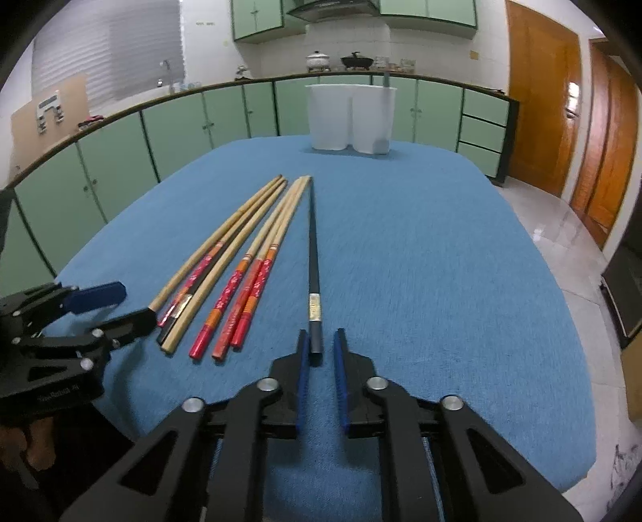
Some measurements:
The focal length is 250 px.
<question>how much farther is the black chopstick at 312,257 compared to the surface at 486,416</question>
<answer>~86 millimetres</answer>
<question>how much farther is the blue cloth at 441,261 compared to the surface at 153,301</question>
<answer>~27 millimetres</answer>
<question>how much farther is the surface at 468,238 compared to the surface at 139,370</question>
<answer>~84 millimetres</answer>
<question>how much farther is the surface at 502,265 compared to the surface at 320,386</question>
<answer>~58 millimetres</answer>
<question>how much farther is the surface at 141,161 compared to the bundled chopsticks at 231,286</question>
<answer>~889 millimetres</answer>
<question>Estimate how far the bundled chopsticks at 231,286 lies from the black chopstick at 312,257 in the physical scene.</question>
<answer>~60 millimetres</answer>
<question>Find the distance between the blue cloth at 441,261 and the surface at 320,386.</question>
<answer>~130 millimetres</answer>
